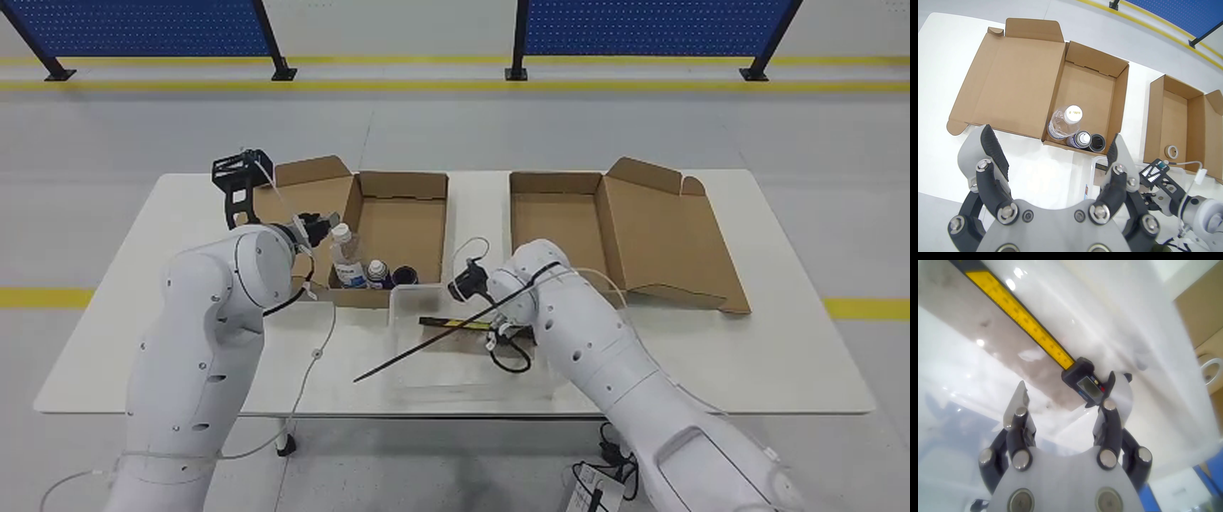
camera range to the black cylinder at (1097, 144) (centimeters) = 34
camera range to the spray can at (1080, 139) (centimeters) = 30
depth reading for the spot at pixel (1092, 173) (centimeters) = 30
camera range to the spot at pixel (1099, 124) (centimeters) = 43
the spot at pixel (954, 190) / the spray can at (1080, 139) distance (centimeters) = 38
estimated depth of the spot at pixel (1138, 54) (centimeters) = 167
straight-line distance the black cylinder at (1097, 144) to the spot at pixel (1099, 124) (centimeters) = 10
